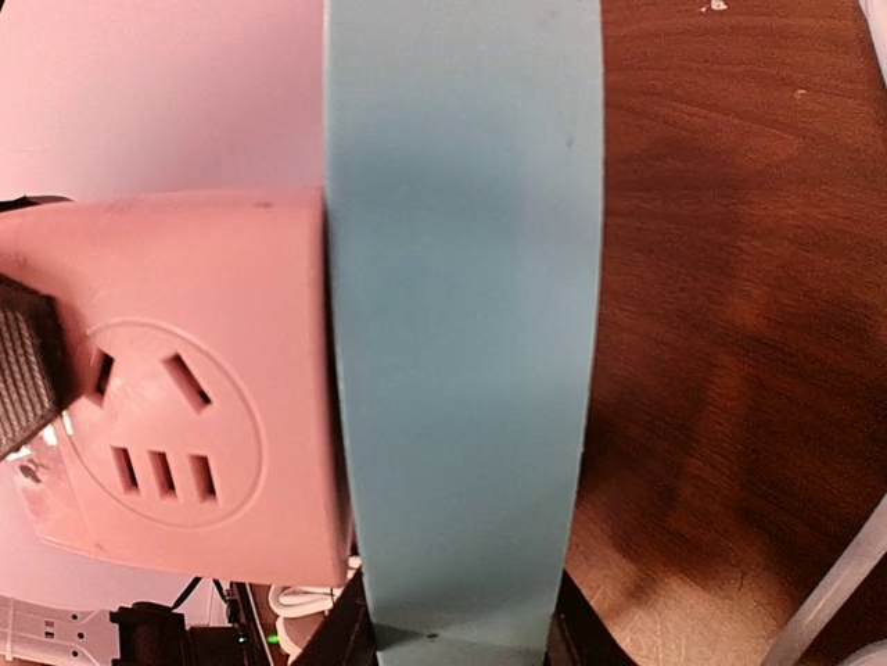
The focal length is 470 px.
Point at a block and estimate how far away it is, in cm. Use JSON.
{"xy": [464, 319], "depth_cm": 5.4}
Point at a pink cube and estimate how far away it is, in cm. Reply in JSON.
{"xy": [182, 376], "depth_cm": 5.2}
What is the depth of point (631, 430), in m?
0.134
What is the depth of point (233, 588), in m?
0.438
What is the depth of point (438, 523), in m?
0.061
